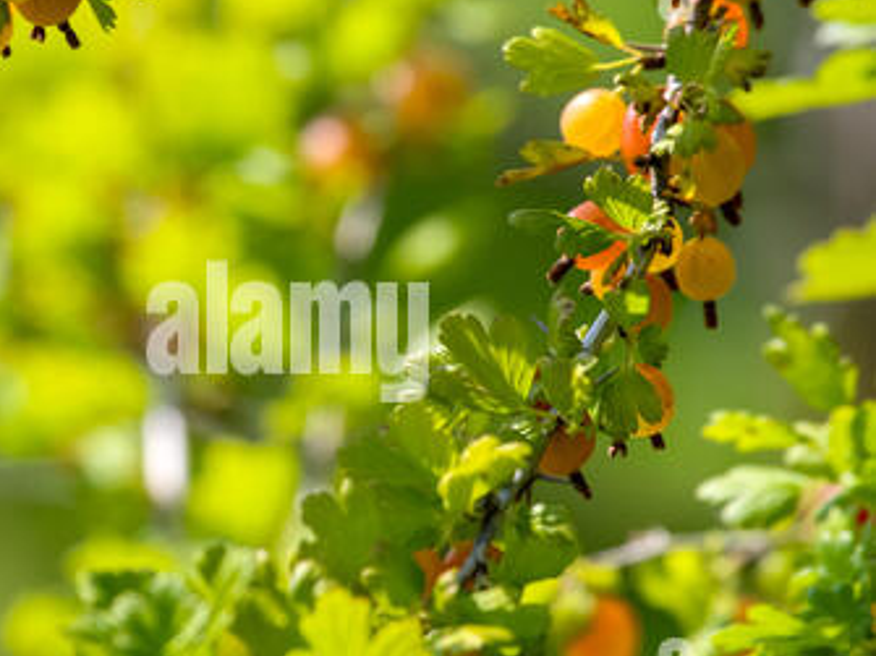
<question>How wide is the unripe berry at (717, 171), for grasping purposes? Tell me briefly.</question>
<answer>In reality, the unripe berry at (717, 171) is 0.014 m wide.</answer>
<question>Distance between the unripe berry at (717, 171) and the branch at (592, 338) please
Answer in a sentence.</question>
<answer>The direct distance between the unripe berry at (717, 171) and the branch at (592, 338) works out to 0.040 m.</answer>
